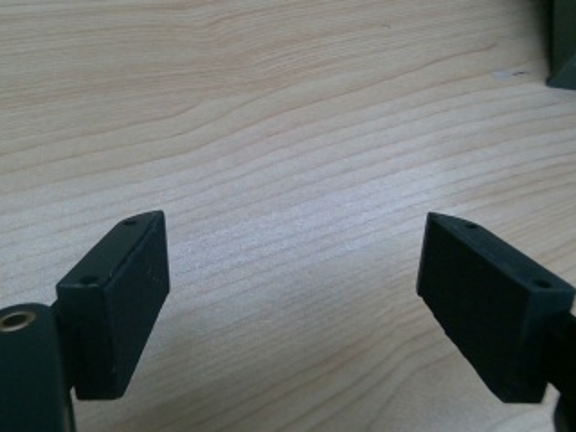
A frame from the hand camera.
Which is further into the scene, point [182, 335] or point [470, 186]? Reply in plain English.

The more distant is point [470, 186].

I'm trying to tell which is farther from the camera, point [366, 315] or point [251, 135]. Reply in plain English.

I'd go with point [251, 135].

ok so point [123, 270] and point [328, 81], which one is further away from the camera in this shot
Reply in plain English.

Point [328, 81] is farther.

